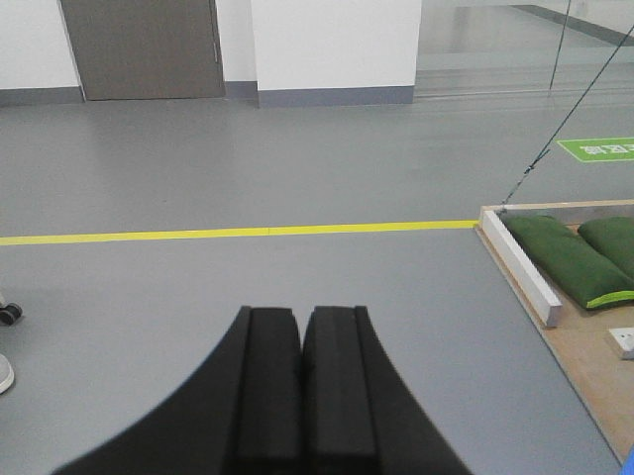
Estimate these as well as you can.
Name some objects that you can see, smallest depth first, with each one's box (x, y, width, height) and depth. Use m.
white power strip: [609, 328, 25, 31], 1.237 m
wooden platform: [476, 200, 158, 262], 1.293 m
green sandbag: [503, 216, 131, 94], 1.385 m
green sandbag: [579, 217, 55, 62], 1.550 m
gray door: [60, 0, 164, 100], 3.127 m

